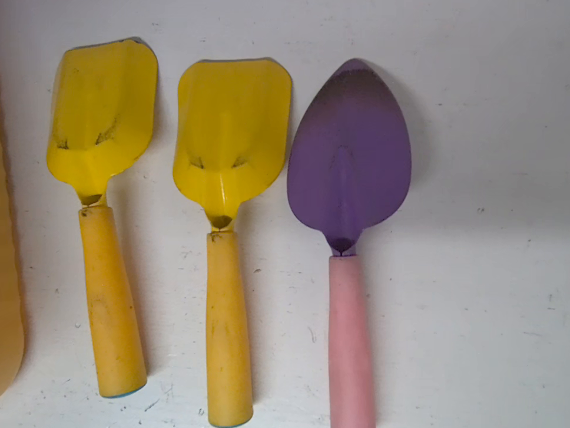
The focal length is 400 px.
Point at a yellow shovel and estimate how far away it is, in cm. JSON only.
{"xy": [234, 98], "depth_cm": 23.3}
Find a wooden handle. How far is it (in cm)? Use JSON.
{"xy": [116, 345], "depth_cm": 22.2}
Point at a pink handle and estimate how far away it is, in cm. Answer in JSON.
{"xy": [348, 341], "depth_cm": 21.3}
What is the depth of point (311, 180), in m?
0.22
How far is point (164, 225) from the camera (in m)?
0.25
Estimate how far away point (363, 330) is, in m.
0.21
